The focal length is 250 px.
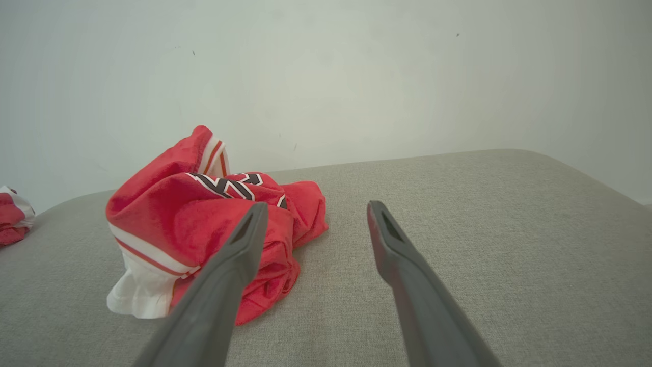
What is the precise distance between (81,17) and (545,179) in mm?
955

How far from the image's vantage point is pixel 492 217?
0.920 ft

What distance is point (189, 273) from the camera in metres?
0.204

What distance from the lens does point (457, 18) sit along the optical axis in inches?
19.56

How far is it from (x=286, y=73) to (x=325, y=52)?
9.9cm

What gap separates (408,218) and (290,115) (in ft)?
1.346

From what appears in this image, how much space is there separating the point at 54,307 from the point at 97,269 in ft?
0.166

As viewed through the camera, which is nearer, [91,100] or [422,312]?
[422,312]

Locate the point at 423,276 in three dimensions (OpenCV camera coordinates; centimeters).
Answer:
(2.9, 2.7, 7.2)

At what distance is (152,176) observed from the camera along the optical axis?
0.634 feet

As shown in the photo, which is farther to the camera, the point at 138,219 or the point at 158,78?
the point at 158,78

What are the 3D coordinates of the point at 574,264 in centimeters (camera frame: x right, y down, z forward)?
(22.7, 7.4, 21.6)

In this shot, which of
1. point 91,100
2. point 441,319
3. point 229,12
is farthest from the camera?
point 91,100

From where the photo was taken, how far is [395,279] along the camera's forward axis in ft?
0.258

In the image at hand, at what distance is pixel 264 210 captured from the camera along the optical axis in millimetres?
102

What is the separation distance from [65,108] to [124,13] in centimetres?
31.4

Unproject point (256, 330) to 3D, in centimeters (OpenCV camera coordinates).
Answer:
(-5.5, 12.0, 20.1)

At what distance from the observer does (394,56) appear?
534 mm

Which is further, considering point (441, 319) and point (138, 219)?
point (138, 219)

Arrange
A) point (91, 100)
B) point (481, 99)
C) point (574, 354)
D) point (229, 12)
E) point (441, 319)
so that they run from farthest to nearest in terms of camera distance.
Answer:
point (91, 100), point (481, 99), point (229, 12), point (574, 354), point (441, 319)

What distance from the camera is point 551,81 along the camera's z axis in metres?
0.535

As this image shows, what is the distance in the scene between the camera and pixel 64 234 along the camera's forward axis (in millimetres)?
372

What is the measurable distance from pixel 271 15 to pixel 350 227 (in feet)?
1.571
